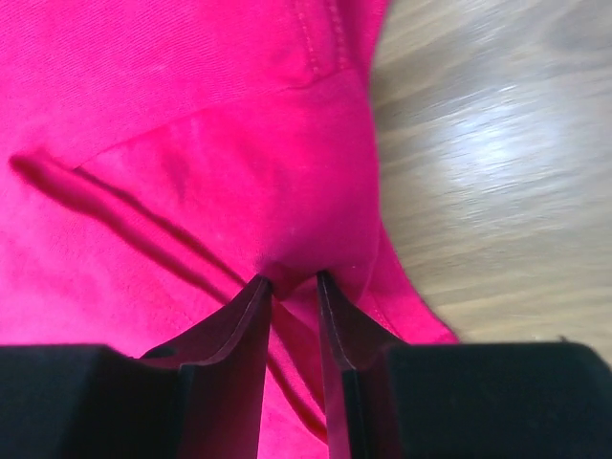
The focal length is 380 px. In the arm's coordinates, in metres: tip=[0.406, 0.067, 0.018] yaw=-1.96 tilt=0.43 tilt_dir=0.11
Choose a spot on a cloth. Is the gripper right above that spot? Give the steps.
Cloth: pixel (287, 211)
Where the gripper would land: (293, 281)
Error right in the image ≈ -0.002 m
Error up in the image ≈ 0.031 m
Image right, in the arm's axes = (cos(yaw), sin(yaw)) = (cos(-1.96), sin(-1.96)) = (-0.379, -0.925)
Image up, in the arm's axes = (-sin(yaw), cos(yaw)) = (0.925, -0.379)
Move = error right × image right + error up × image up = -0.002 × (-0.379, -0.925) + 0.031 × (0.925, -0.379) = (0.029, -0.010) m
New position = tip + move = (0.406, 0.067) + (0.029, -0.010) = (0.435, 0.057) m
Length of the move = √(0.029² + (-0.010)²) = 0.031 m
Lined up (within 0.02 m)? 0.031 ≥ 0.02, so no
